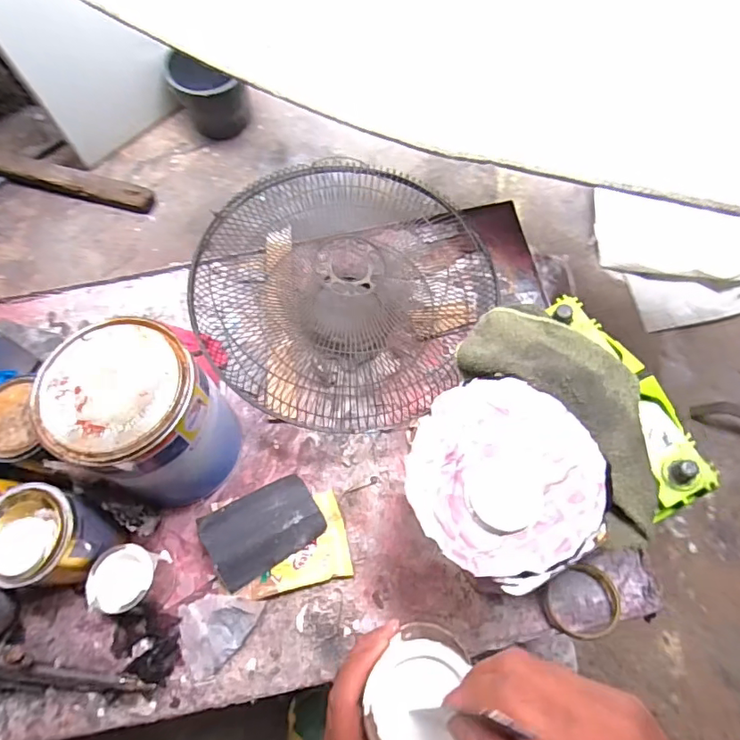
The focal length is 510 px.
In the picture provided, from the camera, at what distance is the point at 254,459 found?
70.0cm

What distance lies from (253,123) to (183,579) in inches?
69.23

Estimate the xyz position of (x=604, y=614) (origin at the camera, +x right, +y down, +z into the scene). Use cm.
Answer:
(27.8, 29.0, 60.8)

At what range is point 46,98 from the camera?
1620mm

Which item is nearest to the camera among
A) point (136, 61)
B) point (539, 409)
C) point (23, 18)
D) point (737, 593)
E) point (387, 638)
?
point (387, 638)

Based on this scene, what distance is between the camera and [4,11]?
1.43 metres

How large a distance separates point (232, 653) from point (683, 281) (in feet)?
5.24

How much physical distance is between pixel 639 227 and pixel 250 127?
1401 millimetres

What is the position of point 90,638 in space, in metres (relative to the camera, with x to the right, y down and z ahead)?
(-0.341, 0.328, 0.626)

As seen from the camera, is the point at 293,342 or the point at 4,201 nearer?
the point at 293,342

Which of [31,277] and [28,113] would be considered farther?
[28,113]

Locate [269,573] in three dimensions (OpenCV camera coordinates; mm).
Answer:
(-123, 250, 630)

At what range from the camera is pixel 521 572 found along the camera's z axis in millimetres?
397

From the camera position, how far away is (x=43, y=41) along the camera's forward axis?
1.55 meters

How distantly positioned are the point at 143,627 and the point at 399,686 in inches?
17.35

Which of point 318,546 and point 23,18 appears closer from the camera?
point 318,546

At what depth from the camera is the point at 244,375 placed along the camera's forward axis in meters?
0.72

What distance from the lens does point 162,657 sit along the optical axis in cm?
60.9

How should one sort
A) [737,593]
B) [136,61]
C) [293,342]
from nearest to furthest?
[293,342] → [737,593] → [136,61]

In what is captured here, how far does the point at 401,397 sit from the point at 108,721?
20.53 inches

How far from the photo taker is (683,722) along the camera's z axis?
3.806 ft

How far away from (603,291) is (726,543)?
2.478 ft

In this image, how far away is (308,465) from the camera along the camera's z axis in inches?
27.43
